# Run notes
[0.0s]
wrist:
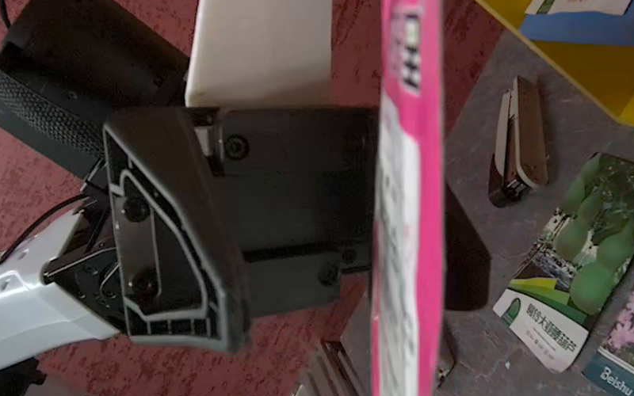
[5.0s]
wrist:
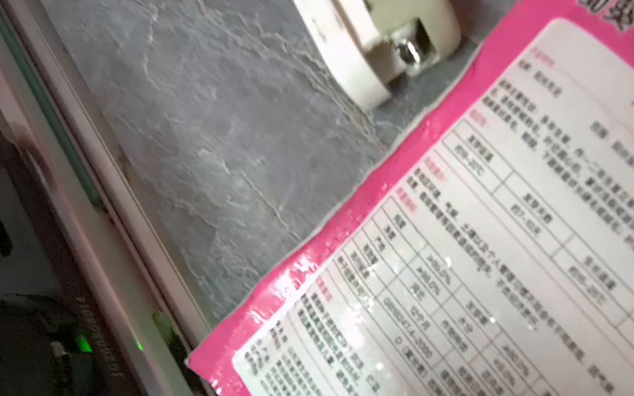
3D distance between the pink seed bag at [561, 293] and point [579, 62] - 5.9 cm.
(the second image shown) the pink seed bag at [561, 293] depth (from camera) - 12.9 cm.
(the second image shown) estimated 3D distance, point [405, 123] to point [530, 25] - 4.4 cm.
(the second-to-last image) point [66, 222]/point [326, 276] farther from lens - Point [66, 222].
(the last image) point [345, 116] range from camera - 17.3 cm.
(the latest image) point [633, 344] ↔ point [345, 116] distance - 10.5 cm.
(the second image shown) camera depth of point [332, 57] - 14.7 cm.
